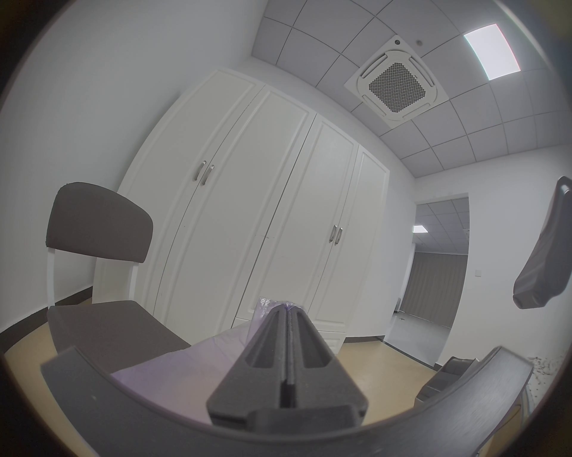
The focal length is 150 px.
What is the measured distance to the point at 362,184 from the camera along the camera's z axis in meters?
1.01

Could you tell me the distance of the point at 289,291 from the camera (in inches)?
31.61

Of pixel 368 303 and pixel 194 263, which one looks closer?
pixel 194 263

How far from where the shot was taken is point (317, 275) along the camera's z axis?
0.86 metres

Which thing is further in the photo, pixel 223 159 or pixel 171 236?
pixel 223 159

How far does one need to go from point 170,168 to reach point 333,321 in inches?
50.75

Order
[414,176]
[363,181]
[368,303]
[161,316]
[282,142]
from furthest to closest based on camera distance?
[414,176]
[368,303]
[363,181]
[282,142]
[161,316]

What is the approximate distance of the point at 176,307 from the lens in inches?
23.66

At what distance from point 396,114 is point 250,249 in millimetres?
2332

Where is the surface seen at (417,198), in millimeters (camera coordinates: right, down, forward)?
(2367, -557, 2210)

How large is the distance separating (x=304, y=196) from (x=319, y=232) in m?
0.22

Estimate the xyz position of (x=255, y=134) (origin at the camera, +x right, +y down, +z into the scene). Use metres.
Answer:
(-0.165, -0.521, 0.754)

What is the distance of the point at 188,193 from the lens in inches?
25.18

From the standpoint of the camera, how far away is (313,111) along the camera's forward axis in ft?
2.88

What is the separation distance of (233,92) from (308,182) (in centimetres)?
72.3

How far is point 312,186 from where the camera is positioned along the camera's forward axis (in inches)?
33.96

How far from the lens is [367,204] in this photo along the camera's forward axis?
1017 millimetres

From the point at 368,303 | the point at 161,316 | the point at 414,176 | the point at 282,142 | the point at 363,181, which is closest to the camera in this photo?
the point at 161,316

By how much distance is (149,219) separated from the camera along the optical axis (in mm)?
470

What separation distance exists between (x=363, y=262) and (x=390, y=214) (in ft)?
4.63

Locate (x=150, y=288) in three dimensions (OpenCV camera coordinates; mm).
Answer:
(-642, 281, 561)

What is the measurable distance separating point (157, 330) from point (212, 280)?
1.106 feet
